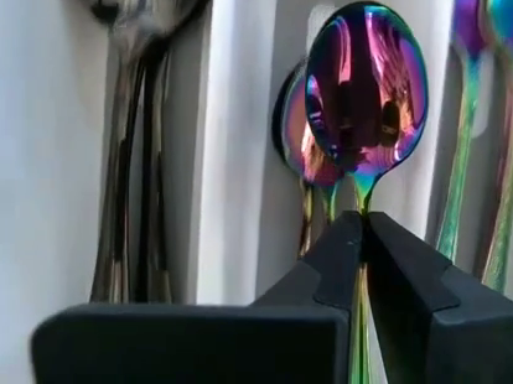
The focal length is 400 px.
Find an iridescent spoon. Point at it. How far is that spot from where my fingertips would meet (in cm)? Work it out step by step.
Where the fingertips would meet: pixel (355, 234), depth ≈ 11.0 cm
Iridescent spoon: pixel (366, 63), depth ≈ 9.4 cm
Ahead = object depth - fingertip depth = 9.4 - 11.0 = -1.6 cm
Right of the fingertips ≈ 0.1 cm
Down from the fingertips ≈ -4.3 cm
Distance = sqrt(ahead^2 + right^2 + down^2) = sqrt((-1.6)^2 + 0.1^2 + (-4.3)^2) = 4.6 cm
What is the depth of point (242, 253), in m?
0.137
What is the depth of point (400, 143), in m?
0.097
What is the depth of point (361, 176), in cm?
10.0
